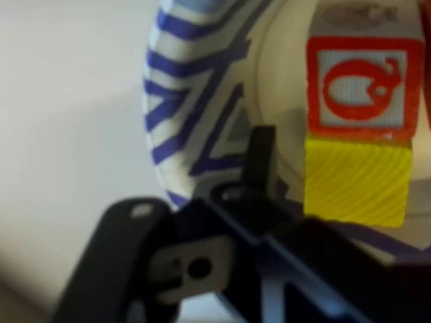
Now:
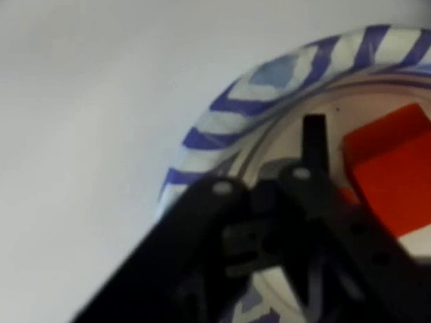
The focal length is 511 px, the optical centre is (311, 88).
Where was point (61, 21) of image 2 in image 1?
out of view
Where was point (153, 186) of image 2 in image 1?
out of view
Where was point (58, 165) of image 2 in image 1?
out of view
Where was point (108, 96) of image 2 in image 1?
out of view
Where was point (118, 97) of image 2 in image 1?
out of view
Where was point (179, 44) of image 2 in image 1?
out of view
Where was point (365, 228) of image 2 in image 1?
on the gripper
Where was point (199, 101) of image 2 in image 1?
out of view
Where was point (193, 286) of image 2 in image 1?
on the gripper
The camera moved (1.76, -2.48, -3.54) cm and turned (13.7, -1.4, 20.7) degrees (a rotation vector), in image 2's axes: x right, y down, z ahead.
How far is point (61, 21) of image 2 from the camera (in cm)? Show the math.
Match in image 1: out of view, so can't triangulate
Estimated depth ~ 17.3 cm
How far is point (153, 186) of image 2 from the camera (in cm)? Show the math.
Match in image 1: out of view, so can't triangulate
Estimated depth ~ 19.0 cm
